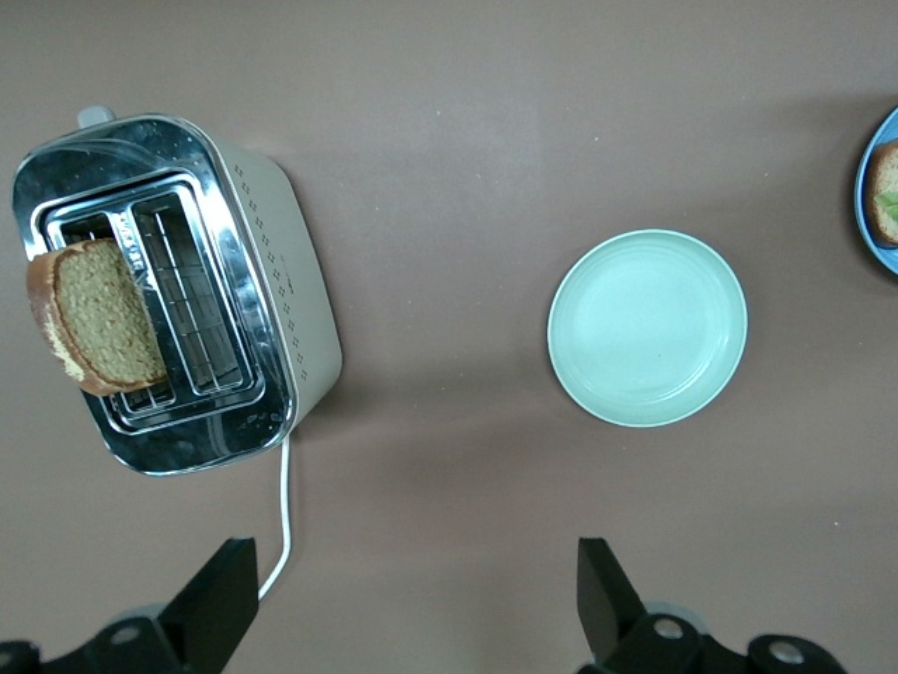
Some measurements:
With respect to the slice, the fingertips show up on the right side of the frame.
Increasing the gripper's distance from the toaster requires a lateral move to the right.
